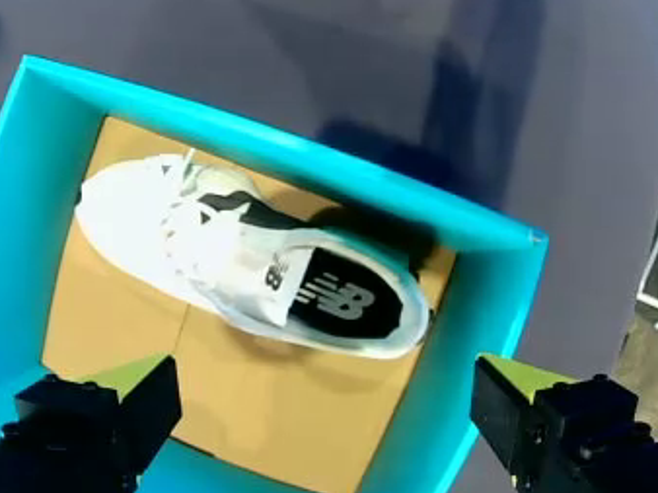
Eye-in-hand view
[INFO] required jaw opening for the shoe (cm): 8.0
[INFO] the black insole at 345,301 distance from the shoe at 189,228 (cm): 12.6
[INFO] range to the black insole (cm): 30.4
